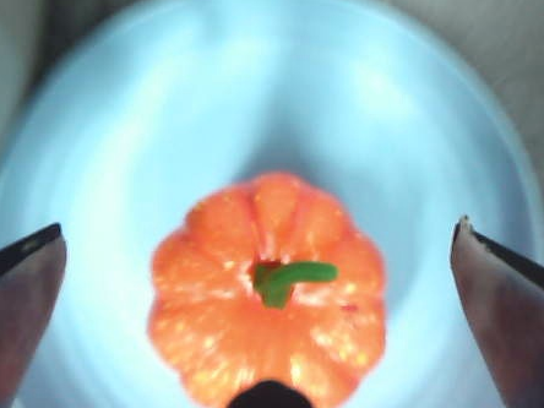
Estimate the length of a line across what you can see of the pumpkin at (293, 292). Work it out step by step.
True size ≈ 7.0 cm
Edge pixels: (154, 288), (382, 296)
Size in the image = √((382 - 154)² + (296 - 288)²) = 228 px
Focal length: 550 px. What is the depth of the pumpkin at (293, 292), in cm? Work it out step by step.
Depth = focal length · true size / size in the image = 550 · 7.0 / 228 = 16.9 cm
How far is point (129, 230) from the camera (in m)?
0.23
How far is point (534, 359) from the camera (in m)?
0.10
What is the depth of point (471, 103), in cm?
20.2
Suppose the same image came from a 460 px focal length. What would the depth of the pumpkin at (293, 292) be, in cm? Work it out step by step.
Depth = focal length · true size / size in the image = 460 · 7.0 / 228 = 14.1 cm
